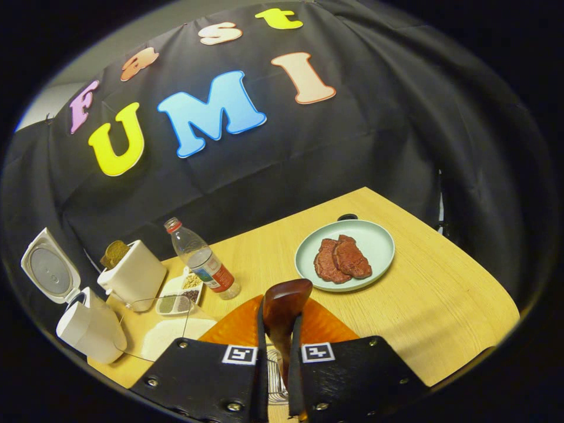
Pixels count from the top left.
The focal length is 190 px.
How much distance separates the camera from the spot at 195,284, in centimeters?
Around 43.7 centimeters.
Is the spot at 281,312 farther from the camera than the spot at 363,285, or is it the other way around?
The farther one is the spot at 363,285.
Quick sanity check: the spot at 210,154 more than 100 centimeters out from the camera?
No.
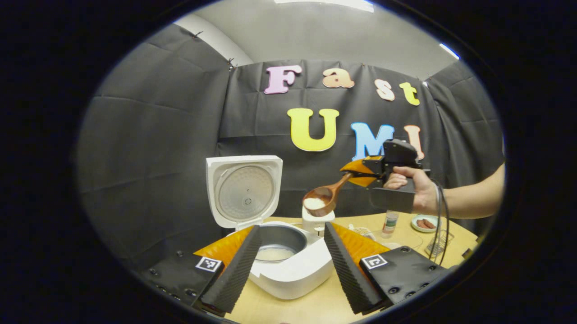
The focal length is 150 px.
How much distance separates the camera from the spot at 195,105, in centimeters?
Around 71.1 centimeters.
Is the spot at 307,186 farther from the camera than the spot at 266,164, or is it the other way around?
The farther one is the spot at 307,186.
Quick sanity check: the spot at 246,83 more than 40 centimeters out from the camera?
Yes.
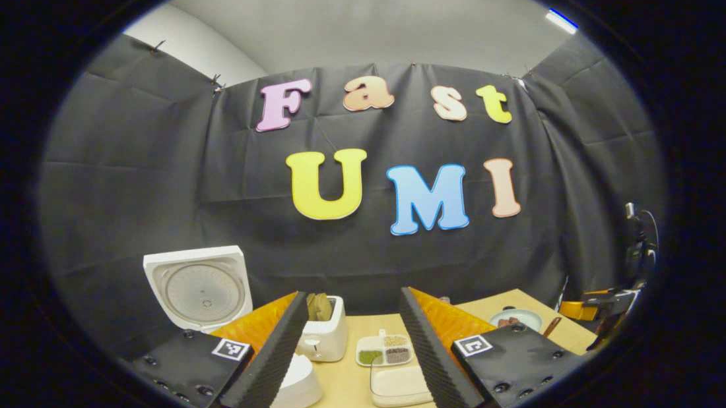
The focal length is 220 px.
How much distance separates the camera from the spot at 454,161, in centimeters?
Around 88.4 centimeters.
Quick sanity check: the spot at 353,313 more than 200 centimeters out from the camera?
No.
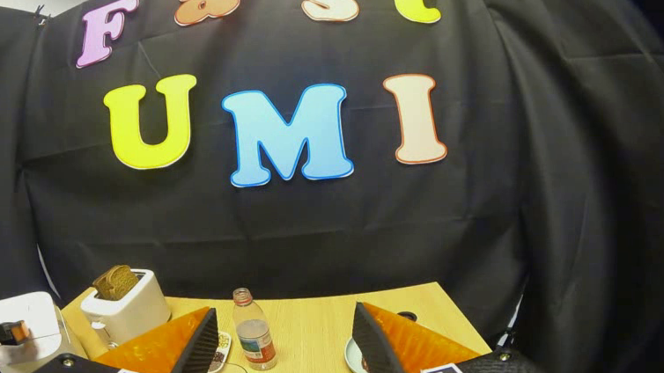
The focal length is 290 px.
How much distance separates the camera from the spot at 171,219, in centimeters?
Around 74.0 centimeters.
Quick sanity check: the spot at 453,288 more than 110 centimeters out from the camera?
No.
